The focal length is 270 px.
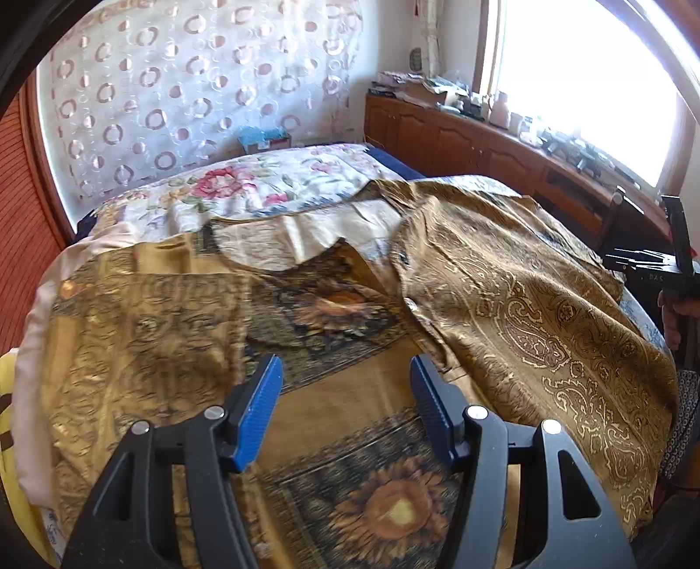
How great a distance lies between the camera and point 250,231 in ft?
0.78

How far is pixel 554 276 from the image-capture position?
222 millimetres

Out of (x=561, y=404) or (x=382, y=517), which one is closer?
(x=382, y=517)

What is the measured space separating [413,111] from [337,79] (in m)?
0.62

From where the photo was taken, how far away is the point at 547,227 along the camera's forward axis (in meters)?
0.29

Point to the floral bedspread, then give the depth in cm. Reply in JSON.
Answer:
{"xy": [263, 184], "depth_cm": 88.7}

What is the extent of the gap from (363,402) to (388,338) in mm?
44

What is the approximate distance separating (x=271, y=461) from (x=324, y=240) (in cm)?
17.8

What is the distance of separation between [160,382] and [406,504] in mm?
154

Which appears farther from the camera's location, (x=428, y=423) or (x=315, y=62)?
(x=315, y=62)

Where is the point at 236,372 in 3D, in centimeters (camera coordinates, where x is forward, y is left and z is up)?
(13.8, 6.3, -4.6)

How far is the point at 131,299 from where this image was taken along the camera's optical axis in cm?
14.7

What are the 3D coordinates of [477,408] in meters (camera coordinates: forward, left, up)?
(0.072, -0.041, -0.037)

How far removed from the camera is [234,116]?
140.8 centimetres

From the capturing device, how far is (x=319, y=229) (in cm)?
24.3

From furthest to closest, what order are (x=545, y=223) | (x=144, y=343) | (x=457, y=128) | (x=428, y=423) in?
(x=457, y=128) → (x=545, y=223) → (x=144, y=343) → (x=428, y=423)

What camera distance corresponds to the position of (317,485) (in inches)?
4.20

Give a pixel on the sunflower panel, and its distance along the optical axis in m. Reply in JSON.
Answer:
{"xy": [385, 495], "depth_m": 0.104}

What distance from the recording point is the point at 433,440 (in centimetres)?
7.4
